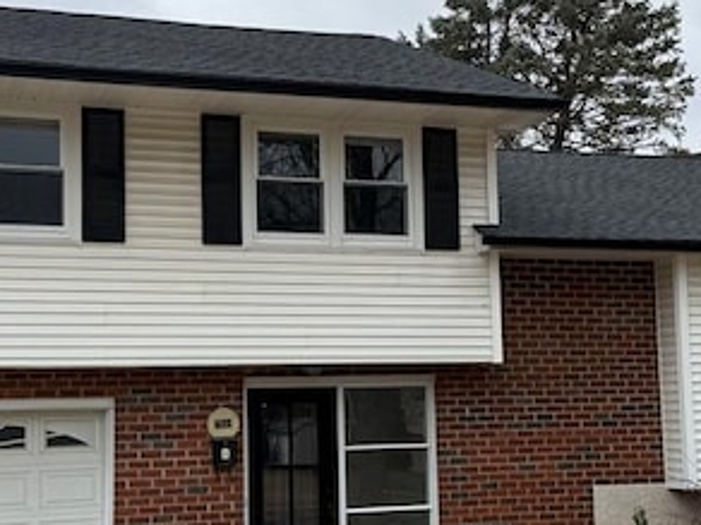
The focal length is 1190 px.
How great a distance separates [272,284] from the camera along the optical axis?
1106cm

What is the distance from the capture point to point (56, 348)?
1038cm

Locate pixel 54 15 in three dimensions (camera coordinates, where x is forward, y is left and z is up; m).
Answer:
(13.00, 3.17, 2.64)

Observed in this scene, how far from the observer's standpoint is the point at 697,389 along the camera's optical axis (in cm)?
1218

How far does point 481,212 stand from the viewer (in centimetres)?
1176

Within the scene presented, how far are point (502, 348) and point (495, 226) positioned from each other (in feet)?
4.10

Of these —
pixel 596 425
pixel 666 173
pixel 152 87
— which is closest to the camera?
pixel 152 87

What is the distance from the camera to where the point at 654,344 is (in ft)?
41.5

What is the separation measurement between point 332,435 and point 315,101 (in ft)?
10.8

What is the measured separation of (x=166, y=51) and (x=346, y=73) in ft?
5.71

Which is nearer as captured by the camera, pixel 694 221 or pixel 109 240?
pixel 109 240

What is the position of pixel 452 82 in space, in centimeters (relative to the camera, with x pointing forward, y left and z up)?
(1160, -99, 175)

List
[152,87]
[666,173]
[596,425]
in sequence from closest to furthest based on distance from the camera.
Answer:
[152,87] < [596,425] < [666,173]

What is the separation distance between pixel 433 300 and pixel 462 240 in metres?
0.67

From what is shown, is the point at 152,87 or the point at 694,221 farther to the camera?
the point at 694,221

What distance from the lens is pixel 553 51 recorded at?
3594 centimetres

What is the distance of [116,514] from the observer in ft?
36.0

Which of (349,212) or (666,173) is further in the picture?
(666,173)

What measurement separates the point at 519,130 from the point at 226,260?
3.41 meters

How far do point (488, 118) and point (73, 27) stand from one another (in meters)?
4.33

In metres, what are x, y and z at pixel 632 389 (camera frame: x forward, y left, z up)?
(12.53, -3.00, -1.35)

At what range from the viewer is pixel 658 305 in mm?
12690

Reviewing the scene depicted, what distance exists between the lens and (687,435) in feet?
39.7
